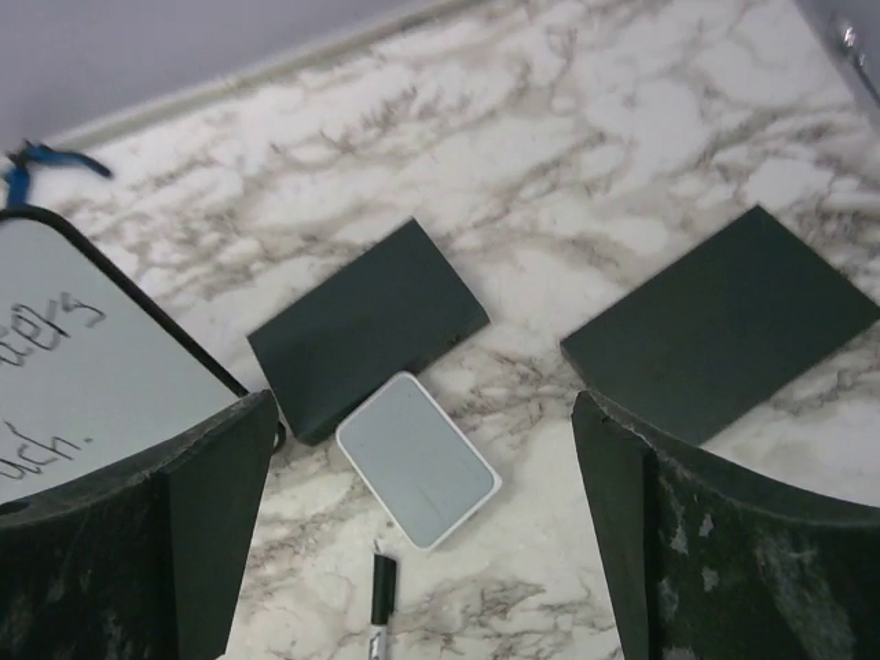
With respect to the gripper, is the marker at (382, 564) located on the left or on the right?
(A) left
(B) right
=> A
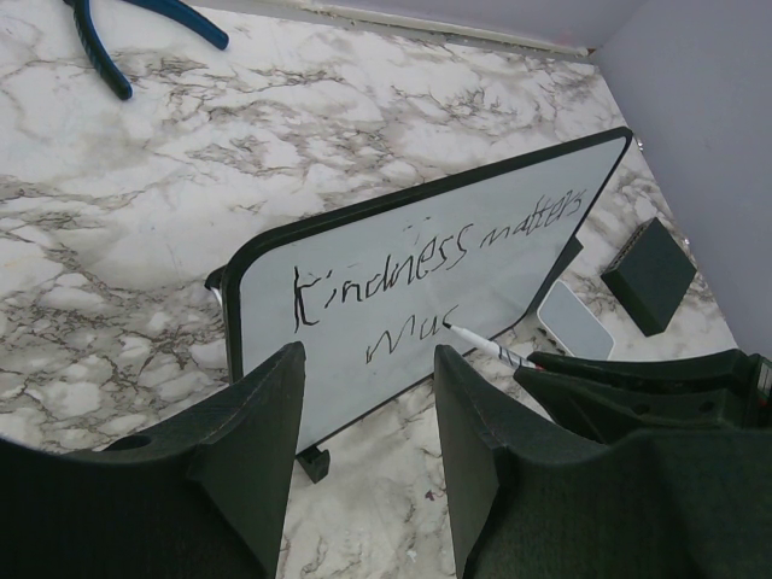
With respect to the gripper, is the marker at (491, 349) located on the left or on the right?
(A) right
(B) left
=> A
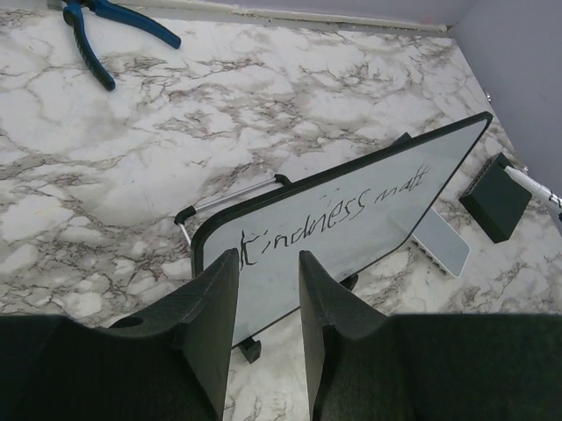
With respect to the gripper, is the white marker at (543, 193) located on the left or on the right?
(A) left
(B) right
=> B
